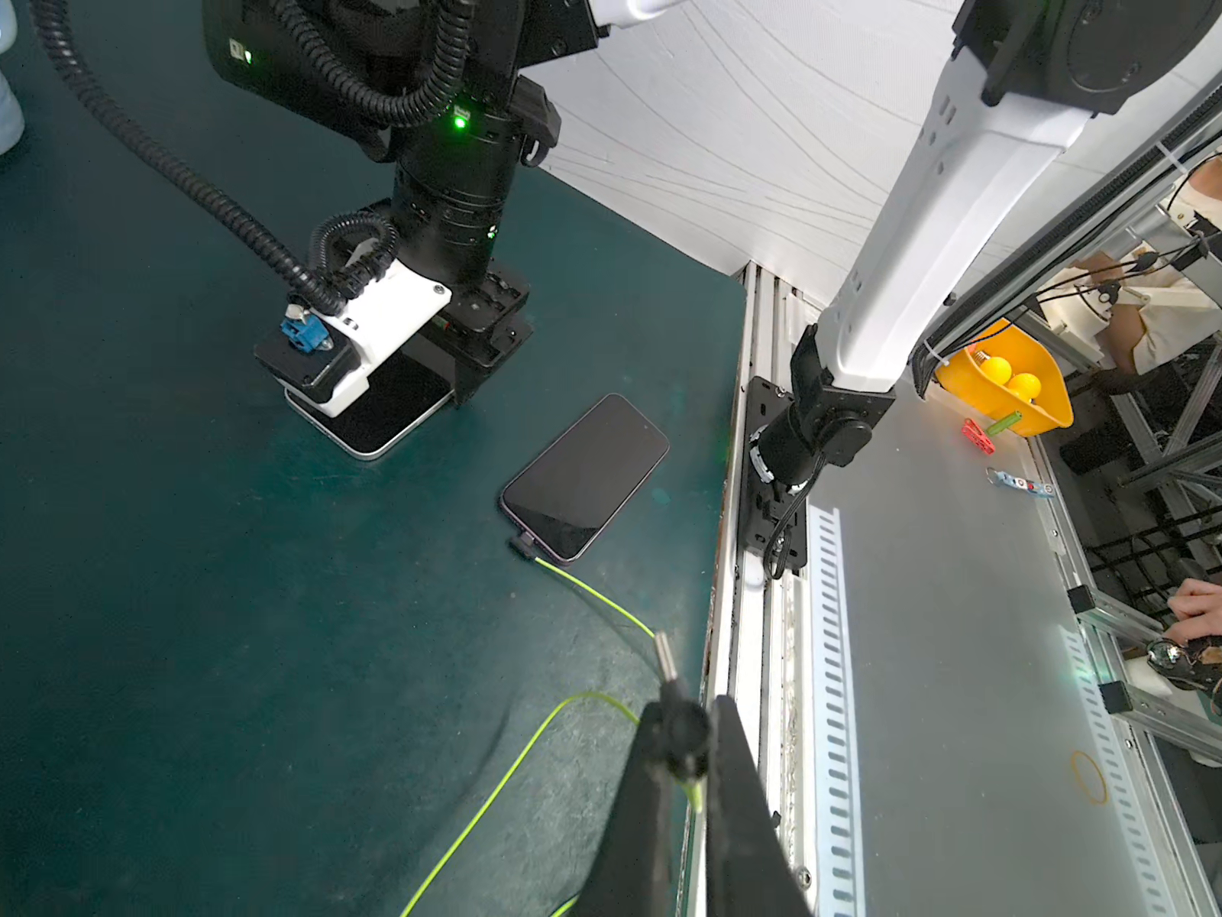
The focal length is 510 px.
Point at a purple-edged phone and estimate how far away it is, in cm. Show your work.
Position in the image: (564, 498)
Opposite edges: (553, 442), (619, 508)
Size in pixels = sqrt((619 - 553)**2 + (508 - 442)**2) = 93 px
Physical size ~ 7.2 cm
Depth = focal length * physical size / size in pixels = 510 * 7.2 / 93 = 39.5 cm
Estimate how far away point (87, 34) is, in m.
0.40
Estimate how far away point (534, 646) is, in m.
0.33
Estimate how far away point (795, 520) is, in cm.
48.2
